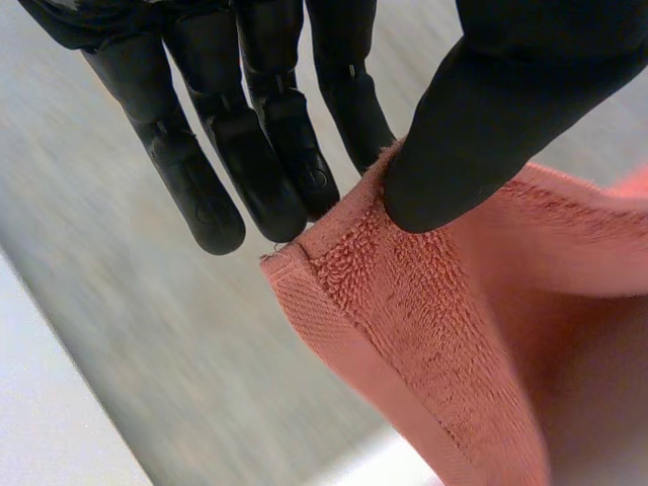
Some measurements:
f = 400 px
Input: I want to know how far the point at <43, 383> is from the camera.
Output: 43.8cm
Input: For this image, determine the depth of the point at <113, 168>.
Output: 52.2cm
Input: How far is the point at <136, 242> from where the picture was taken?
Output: 51.8cm
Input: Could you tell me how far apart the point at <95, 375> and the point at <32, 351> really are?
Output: 8.0cm
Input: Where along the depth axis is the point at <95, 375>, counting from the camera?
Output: 50.5cm
